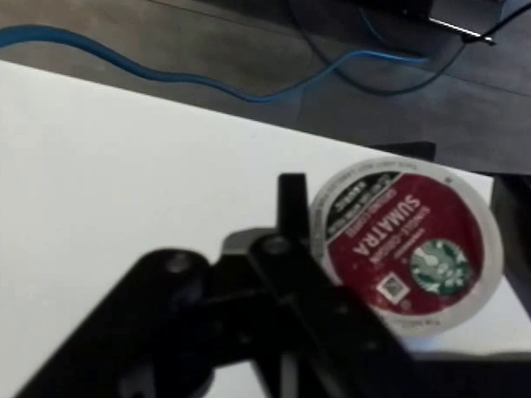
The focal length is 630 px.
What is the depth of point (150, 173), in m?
0.296
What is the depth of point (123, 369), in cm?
9.1
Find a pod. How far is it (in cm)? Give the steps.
Pixel: (407, 250)
Edges: (335, 174), (484, 303)
Size in pixels = √((484 − 335)² + (303 − 174)²) = 197 px
True size ≈ 4.9 cm
Depth = focal length × true size / size in pixels = 630 × 4.9 / 197 = 15.7 cm
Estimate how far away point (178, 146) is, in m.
0.300
